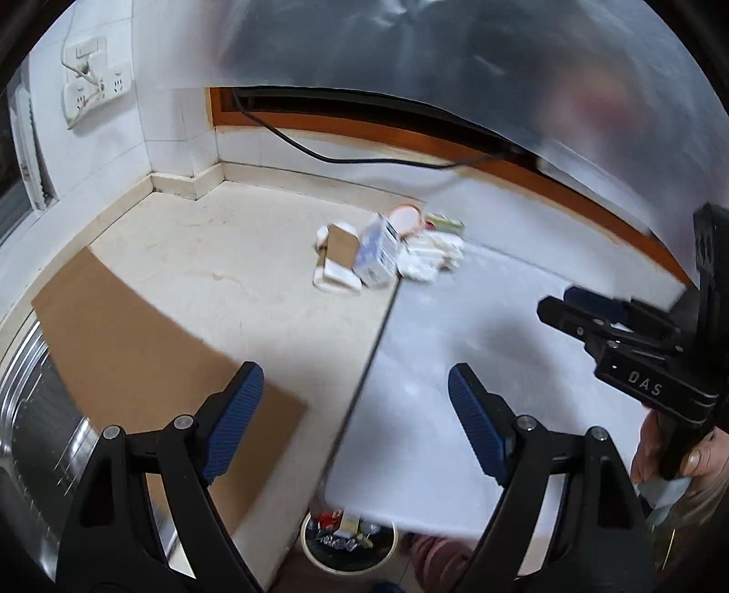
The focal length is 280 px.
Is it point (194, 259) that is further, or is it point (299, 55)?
point (194, 259)

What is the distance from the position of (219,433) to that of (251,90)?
474mm

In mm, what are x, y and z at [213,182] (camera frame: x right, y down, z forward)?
(-280, -204, 466)

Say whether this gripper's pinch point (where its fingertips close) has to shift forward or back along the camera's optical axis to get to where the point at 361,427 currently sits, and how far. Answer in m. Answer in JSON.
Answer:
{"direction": "forward", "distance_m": 0.094}

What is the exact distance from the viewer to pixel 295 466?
0.193 m

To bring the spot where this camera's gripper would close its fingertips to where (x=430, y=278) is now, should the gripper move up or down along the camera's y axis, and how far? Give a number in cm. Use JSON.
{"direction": "up", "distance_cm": 4.7}

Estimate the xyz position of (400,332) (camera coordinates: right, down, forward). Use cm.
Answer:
(4.5, 4.7, 29.7)

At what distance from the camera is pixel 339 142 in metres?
0.379

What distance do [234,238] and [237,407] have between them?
343 mm

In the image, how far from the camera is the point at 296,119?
14.51 inches

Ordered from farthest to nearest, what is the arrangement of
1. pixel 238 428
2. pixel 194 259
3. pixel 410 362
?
pixel 194 259 > pixel 410 362 > pixel 238 428

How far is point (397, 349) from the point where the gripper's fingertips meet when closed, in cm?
15.9

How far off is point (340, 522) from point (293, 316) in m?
0.212

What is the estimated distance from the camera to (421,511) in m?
0.174

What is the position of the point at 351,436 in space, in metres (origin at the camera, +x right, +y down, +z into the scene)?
(-0.006, 0.128, 0.219)

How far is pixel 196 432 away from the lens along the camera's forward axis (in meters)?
0.067

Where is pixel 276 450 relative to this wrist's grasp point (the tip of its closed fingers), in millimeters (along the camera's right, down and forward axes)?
(-69, 101, 69)

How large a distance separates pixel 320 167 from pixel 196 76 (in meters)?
0.252

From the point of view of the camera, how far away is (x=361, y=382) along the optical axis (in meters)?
0.256

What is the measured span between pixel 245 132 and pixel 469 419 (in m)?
0.510

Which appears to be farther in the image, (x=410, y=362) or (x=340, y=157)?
(x=340, y=157)

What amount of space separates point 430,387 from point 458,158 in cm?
29.1

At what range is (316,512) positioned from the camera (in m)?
0.170

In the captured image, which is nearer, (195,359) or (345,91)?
(195,359)

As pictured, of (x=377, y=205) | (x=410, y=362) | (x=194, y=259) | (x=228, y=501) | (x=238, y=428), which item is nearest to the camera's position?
(x=238, y=428)

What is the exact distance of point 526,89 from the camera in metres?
0.211

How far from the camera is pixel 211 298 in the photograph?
0.991 feet
